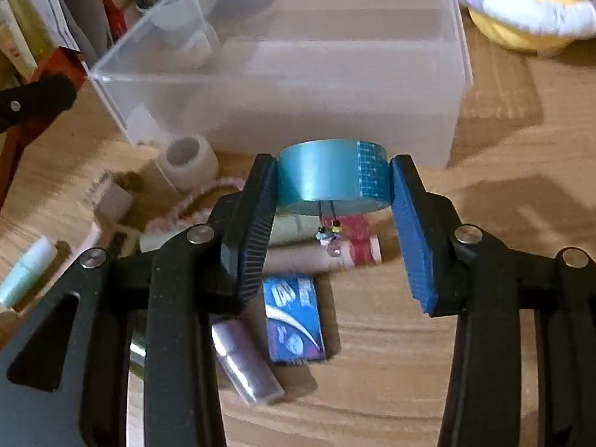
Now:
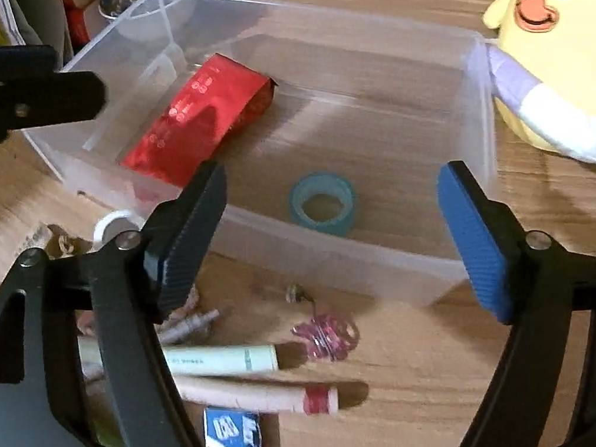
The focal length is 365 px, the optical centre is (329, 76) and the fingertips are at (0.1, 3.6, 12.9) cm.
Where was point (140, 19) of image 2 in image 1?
[173, 8]
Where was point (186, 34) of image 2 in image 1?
[214, 17]
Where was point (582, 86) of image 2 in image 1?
out of view
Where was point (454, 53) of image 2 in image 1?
out of view
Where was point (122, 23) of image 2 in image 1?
[155, 15]
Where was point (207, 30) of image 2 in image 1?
[232, 9]
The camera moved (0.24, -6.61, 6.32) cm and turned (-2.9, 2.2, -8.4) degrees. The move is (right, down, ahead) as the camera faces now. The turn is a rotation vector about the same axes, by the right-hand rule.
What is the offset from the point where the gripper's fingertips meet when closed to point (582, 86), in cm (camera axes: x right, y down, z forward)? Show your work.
Same point in image 1: out of view, so can't triangulate
Estimated depth ≈ 17.0 cm
Right of the camera ≈ 14.3 cm
Down from the camera ≈ 0.6 cm
From the fingertips = (right, down, depth) − fingertips = (14.3, 0.6, 17.0) − (0.1, 3.6, 12.9) = (14.2, -3.0, 4.1) cm
Between the fingers? no
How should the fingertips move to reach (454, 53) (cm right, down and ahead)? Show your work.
Same point in image 1: out of view, so can't triangulate
Estimated depth ≈ 24.0 cm
Right of the camera ≈ 8.6 cm
Down from the camera ≈ -1.5 cm
From the fingertips = (right, down, depth) − fingertips = (8.6, -1.5, 24.0) − (0.1, 3.6, 12.9) = (8.5, -5.1, 11.1) cm
Between the fingers? no
